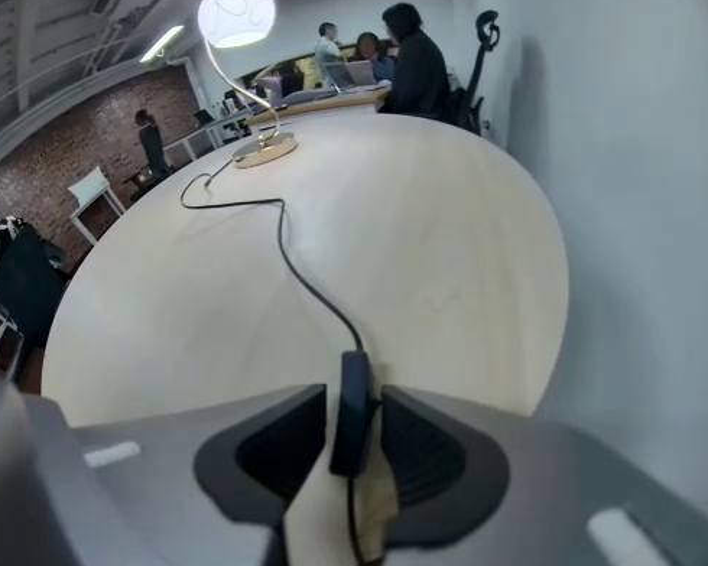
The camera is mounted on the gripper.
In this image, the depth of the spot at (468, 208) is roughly 21.2 centimeters.
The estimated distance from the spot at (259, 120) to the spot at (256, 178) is 100.5 centimeters.
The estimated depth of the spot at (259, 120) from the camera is 98.5 centimeters.
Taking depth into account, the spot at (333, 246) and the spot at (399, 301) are 8.6 centimeters apart.
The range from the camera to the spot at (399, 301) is 15.5 centimeters.
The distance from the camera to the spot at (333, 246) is 20.2 centimeters.
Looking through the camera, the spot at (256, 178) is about 35.7 centimeters away.
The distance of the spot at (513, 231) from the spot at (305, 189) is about 25.9 centimeters.
